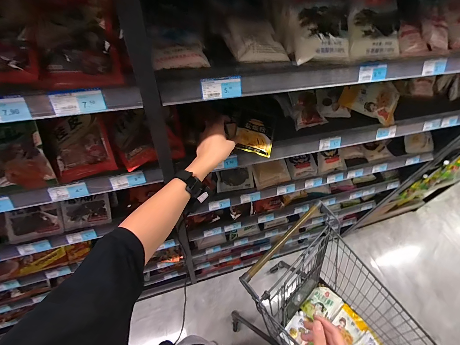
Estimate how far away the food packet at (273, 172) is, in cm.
82.8
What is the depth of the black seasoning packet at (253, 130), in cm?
62.4
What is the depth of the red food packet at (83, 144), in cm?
51.3
